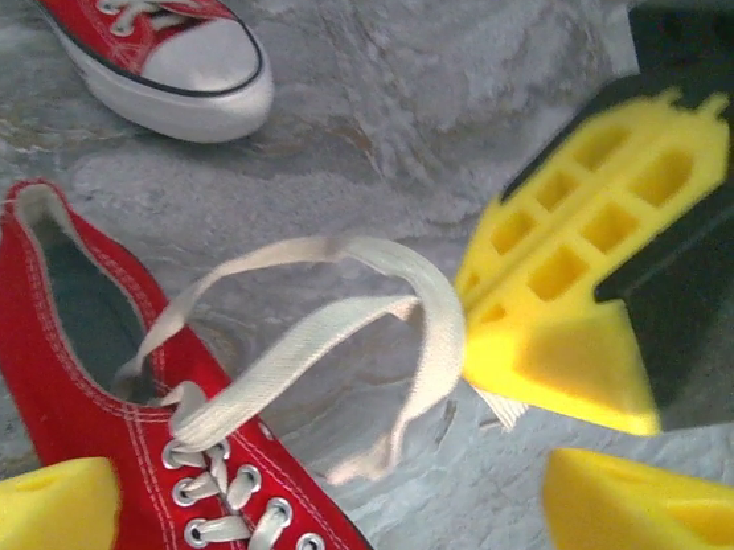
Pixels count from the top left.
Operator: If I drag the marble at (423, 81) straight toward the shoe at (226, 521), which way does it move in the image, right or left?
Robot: Left
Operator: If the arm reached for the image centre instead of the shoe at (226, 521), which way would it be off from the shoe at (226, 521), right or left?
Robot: Right
